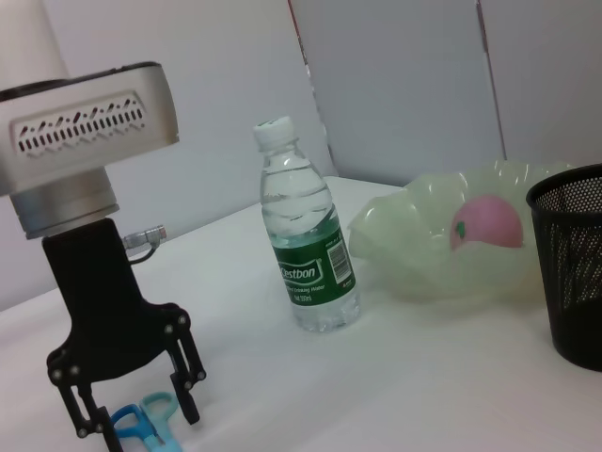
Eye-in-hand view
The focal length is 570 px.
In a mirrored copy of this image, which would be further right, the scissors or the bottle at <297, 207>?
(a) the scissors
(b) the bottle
(a)
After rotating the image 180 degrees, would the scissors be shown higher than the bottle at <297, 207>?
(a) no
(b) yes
(b)
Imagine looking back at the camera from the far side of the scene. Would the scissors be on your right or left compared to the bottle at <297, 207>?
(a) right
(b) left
(a)
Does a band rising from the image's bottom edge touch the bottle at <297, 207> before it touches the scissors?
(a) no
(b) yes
(a)
